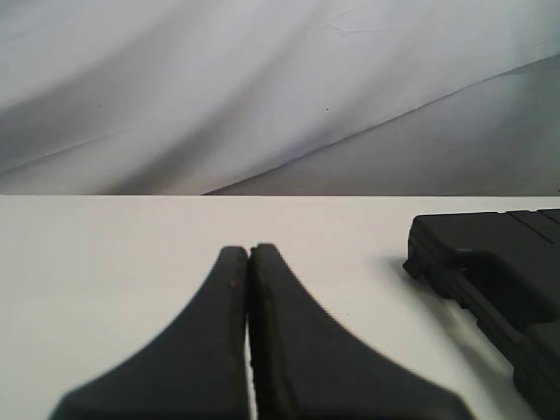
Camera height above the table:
301mm
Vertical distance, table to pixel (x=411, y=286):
0mm
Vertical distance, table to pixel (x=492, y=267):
47mm
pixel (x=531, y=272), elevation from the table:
58mm
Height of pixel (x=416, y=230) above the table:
48mm
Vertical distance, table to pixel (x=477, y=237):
56mm
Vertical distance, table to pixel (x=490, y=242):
57mm
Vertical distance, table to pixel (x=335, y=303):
0mm
